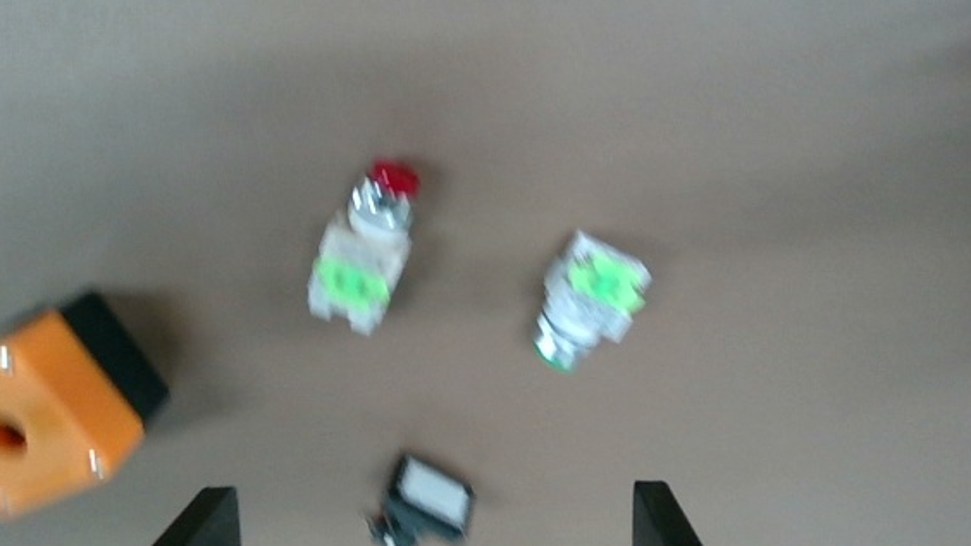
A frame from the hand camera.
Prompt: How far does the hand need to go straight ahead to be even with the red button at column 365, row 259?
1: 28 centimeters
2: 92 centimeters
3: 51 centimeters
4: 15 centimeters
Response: 4: 15 centimeters

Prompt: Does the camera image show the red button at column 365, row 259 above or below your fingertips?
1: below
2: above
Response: 2: above

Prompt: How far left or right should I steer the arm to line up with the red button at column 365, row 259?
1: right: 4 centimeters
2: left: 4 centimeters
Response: 2: left: 4 centimeters

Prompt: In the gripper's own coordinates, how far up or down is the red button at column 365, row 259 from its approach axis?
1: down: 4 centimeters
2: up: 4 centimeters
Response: 2: up: 4 centimeters

